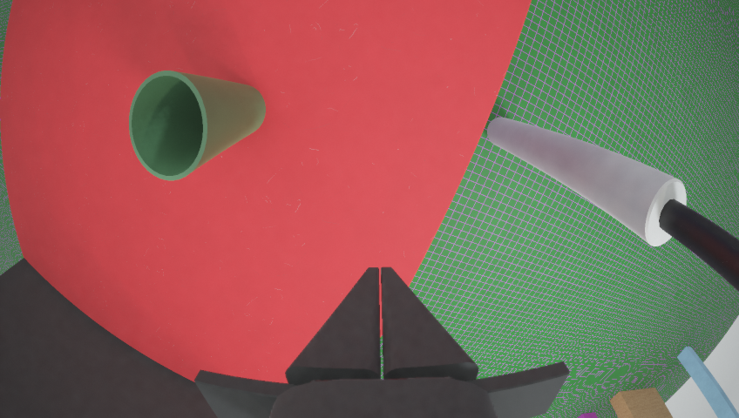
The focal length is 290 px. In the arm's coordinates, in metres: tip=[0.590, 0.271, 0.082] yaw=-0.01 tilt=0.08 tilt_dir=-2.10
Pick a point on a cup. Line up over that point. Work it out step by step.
Cup: pixel (179, 121)
Spot straight below the gripper: (383, 200)
Offset right in the image ≈ -0.148 m
Offset up in the image ≈ 0.090 m
Image right, in the arm's axes = (cos(yaw), sin(yaw)) = (cos(-0.01), sin(-0.01)) = (1.000, -0.010)
Image up, in the arm's axes = (-sin(yaw), cos(yaw)) = (0.010, 1.000)
Move = offset right × image right + offset up × image up = -0.148 × (1.000, -0.010) + 0.090 × (0.010, 1.000) = (-0.147, 0.091) m
Goal = tip + move = (0.590, 0.271) + (-0.147, 0.091) = (0.443, 0.362) m
Length of the move = √((-0.147)² + 0.091²) = 0.173 m
Lined up before moving (within 0.02 m)? 0.173 ≥ 0.02, so no
